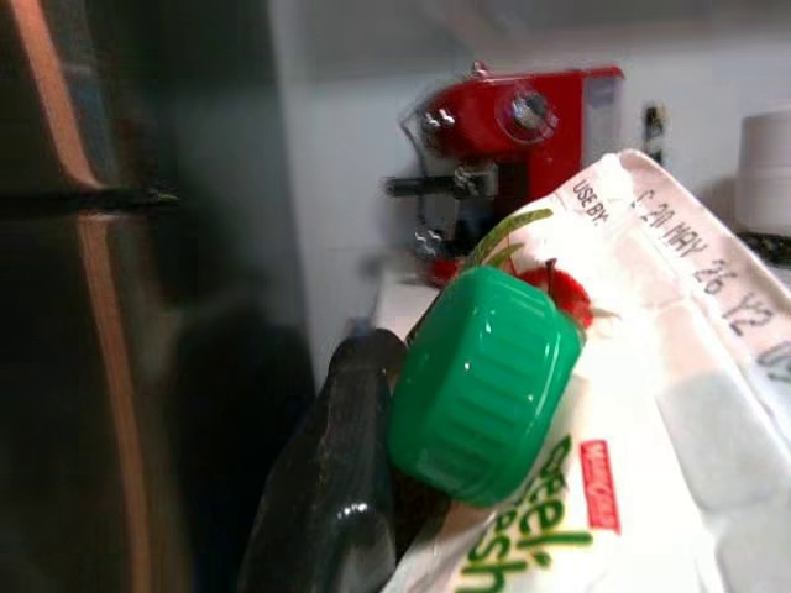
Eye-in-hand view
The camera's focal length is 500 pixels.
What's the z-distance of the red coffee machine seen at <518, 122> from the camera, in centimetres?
From the lens, the red coffee machine seen at <518, 122> is about 61.9 centimetres away.
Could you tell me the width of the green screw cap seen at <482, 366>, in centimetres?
Edge to edge, the green screw cap seen at <482, 366> spans 2.1 centimetres.
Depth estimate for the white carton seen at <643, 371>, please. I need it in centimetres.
Seen from the camera, the white carton seen at <643, 371> lies at a depth of 6.5 centimetres.
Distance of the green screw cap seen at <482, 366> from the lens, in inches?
Along the camera's viewing axis, the green screw cap seen at <482, 366> is 2.4 inches out.
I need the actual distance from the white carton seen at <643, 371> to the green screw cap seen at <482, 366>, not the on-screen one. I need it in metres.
The distance of the white carton seen at <643, 371> from the green screw cap seen at <482, 366> is about 0.022 metres.
